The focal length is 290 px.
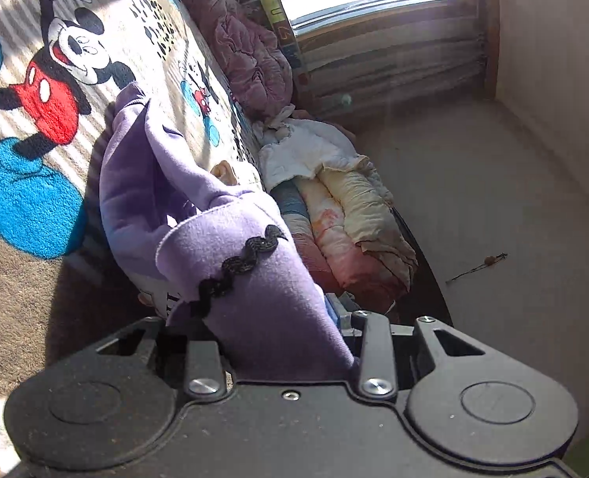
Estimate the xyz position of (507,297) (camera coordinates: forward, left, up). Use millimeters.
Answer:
(1141, -1049, -294)

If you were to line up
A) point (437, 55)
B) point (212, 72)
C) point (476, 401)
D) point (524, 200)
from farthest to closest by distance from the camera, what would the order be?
point (437, 55), point (524, 200), point (212, 72), point (476, 401)

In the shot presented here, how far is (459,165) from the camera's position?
1.578m

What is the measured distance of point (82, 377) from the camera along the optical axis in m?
0.053

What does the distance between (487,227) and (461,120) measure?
86.7cm

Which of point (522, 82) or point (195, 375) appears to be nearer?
point (195, 375)

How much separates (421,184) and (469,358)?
1.751 metres

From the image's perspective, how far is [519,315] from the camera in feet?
3.531

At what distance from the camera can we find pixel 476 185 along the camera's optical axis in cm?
147.9

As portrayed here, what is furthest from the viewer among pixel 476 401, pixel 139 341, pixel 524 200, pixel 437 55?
pixel 437 55

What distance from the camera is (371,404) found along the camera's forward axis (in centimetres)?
5.6

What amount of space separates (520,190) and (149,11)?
1875mm

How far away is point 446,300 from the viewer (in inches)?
49.97

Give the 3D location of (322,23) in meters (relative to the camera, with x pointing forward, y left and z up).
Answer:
(1.352, -0.165, 1.240)

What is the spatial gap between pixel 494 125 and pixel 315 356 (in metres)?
2.220

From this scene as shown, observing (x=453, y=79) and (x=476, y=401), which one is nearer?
(x=476, y=401)

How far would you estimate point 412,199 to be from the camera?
5.236ft

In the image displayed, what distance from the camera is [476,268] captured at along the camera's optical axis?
4.201ft

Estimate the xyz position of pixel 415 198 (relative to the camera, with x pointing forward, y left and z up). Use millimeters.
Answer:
(1591, -703, 234)

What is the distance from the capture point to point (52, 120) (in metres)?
0.133

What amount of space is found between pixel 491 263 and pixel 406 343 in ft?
4.992

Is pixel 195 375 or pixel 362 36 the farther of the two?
pixel 362 36

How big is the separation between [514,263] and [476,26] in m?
1.581
